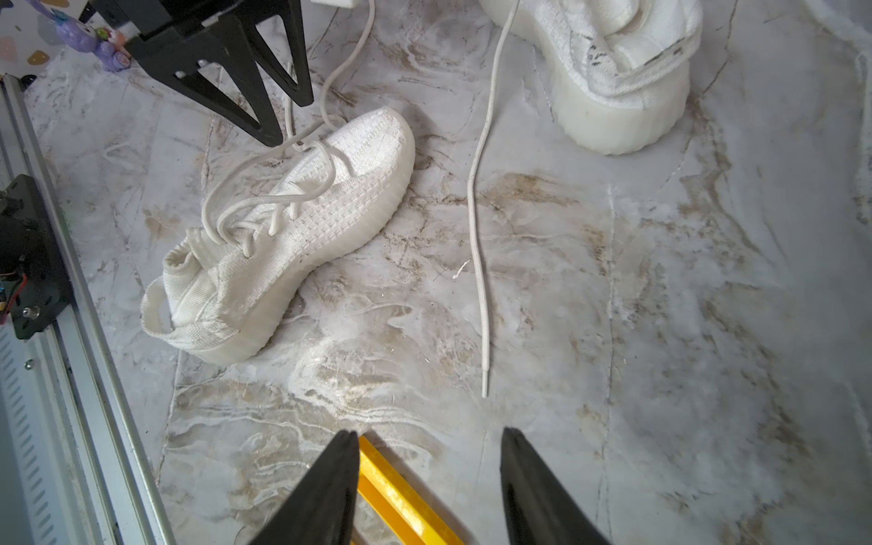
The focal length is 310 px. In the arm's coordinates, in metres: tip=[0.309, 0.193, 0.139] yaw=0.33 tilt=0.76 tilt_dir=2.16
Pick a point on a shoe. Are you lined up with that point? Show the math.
Shoe: pixel (237, 267)
Spot straight below the gripper: (473, 397)
Gap right in the image ≈ -0.147 m
Gap up in the image ≈ 0.077 m
Image right, in the arm's axes = (cos(yaw), sin(yaw)) = (cos(0.33), sin(0.33)) = (0.946, 0.324)
Image up, in the arm's axes = (-sin(yaw), cos(yaw)) = (-0.324, 0.946)
Move = gap right · image right + gap up · image up = -0.147 · (0.946, 0.324) + 0.077 · (-0.324, 0.946) = (-0.164, 0.025) m
Goal = tip + move = (0.309, 0.193) + (-0.164, 0.025) = (0.145, 0.218) m
Length of the move = √((-0.164)² + 0.025²) = 0.166 m
Lined up (within 0.02 m)? 0.166 ≥ 0.02, so no
